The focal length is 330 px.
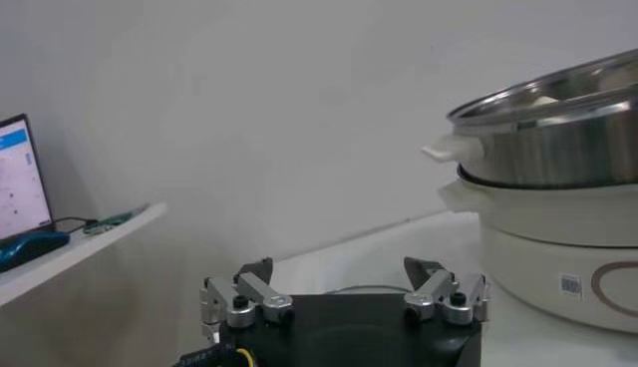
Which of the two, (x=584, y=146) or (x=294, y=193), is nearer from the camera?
(x=584, y=146)

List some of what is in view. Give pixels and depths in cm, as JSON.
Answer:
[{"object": "steamer", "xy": [544, 141], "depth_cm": 26.8}]

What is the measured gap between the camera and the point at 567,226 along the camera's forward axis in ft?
0.925

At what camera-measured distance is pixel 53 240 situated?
1.487 feet

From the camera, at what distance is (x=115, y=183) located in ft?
2.357

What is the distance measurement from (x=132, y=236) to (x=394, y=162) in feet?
2.000

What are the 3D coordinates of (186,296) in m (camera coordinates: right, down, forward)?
(-0.321, 0.260, 0.772)

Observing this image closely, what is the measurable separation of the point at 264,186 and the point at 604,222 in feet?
1.856

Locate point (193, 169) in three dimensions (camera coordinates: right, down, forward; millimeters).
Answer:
(-276, -38, 703)

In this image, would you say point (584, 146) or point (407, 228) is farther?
point (407, 228)

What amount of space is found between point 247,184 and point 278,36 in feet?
1.004

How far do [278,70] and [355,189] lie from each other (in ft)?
0.946

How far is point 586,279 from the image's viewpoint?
283mm

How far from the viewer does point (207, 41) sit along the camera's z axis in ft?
2.114

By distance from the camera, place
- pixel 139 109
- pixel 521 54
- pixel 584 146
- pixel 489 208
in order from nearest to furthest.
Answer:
1. pixel 584 146
2. pixel 489 208
3. pixel 521 54
4. pixel 139 109

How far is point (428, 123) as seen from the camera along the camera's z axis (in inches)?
25.82

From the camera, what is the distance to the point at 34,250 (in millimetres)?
435

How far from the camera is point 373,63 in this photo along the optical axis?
2.087ft
